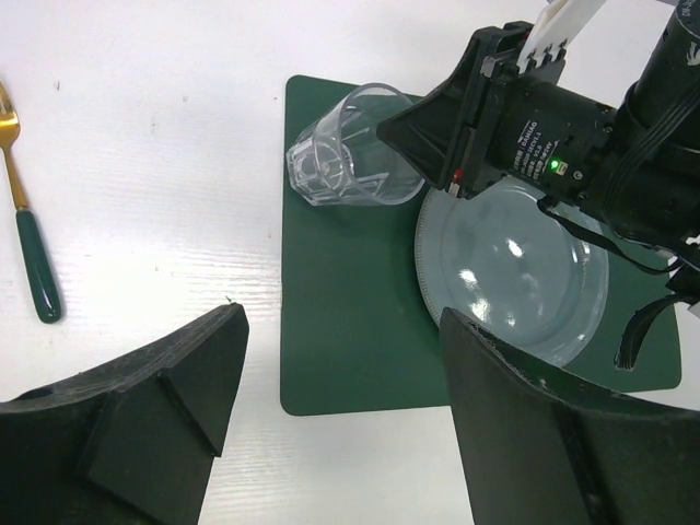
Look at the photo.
[request] How far should you strafe to line up with the dark green placemat at (361, 349)? Measure in cm. Positive means right.
[reply] 0.9
[request] How far should you strafe to line up with the plate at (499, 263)? Measure in cm. Count right as positive.
[reply] 14.2
[request] How far should you strafe to line up with the green handle? Measure in cm. Use signs: + is right.
[reply] -21.4
[request] How much approach distance remains between the fingertips and the plate? Measure in cm.
[reply] 18.4
[request] Distance the end effector must still advance to draw level with the dark green placemat at (361, 349)? Measure in cm.
[reply] 9.5
[request] What forward distance along the tool axis separates the fingertips from the green handle? Measure in cm.
[reply] 8.8
